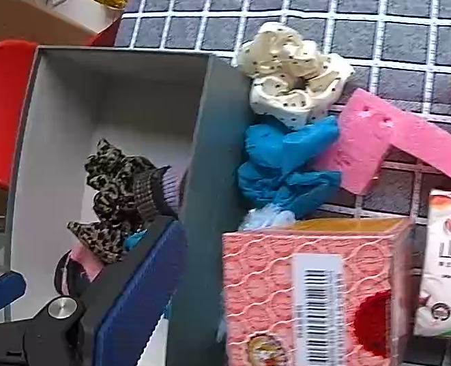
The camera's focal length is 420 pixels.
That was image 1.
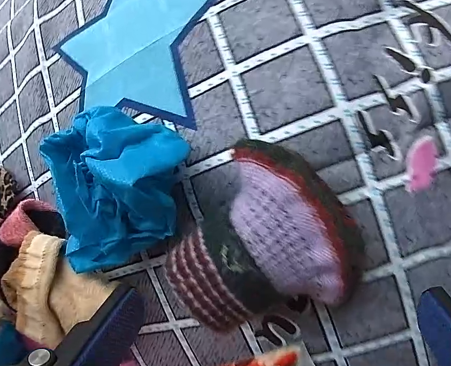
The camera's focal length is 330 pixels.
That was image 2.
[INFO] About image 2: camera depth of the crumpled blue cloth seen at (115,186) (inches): 4.9
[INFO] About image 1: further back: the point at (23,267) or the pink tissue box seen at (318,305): point at (23,267)
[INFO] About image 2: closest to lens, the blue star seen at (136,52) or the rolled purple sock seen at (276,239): rolled purple sock
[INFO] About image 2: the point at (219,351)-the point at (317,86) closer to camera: point at (317,86)
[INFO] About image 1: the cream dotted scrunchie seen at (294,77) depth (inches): 12.0
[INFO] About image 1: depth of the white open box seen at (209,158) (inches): 10.8
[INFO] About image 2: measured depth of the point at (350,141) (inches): 5.5
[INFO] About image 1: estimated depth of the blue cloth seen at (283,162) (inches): 10.9
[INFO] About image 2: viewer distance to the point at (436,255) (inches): 5.0
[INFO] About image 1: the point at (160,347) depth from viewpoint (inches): 15.2
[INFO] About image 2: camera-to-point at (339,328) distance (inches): 5.8
